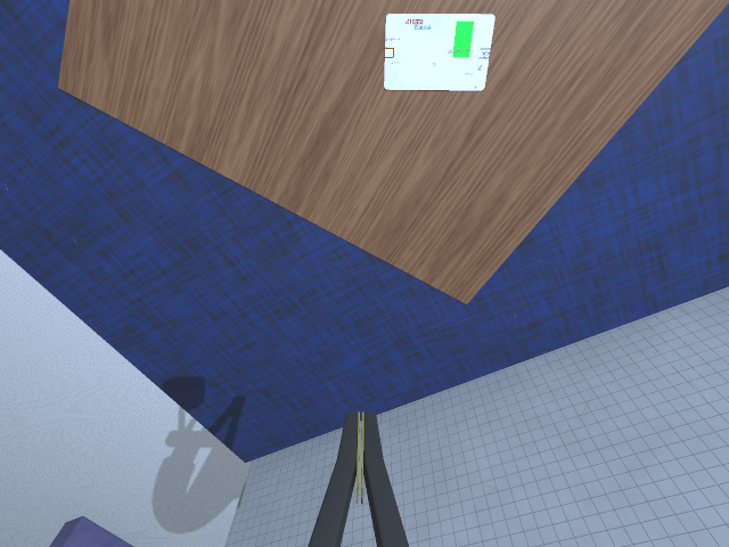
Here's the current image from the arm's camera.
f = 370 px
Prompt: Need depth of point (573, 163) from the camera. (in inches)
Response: Approx. 13.6in.

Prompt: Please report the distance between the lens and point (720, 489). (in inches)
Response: Approx. 11.8in.

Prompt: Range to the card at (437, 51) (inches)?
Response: Approx. 12.0in.

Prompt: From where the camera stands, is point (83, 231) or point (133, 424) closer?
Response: Point (83, 231).

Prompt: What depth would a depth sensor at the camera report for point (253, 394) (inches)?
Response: Approx. 20.1in.

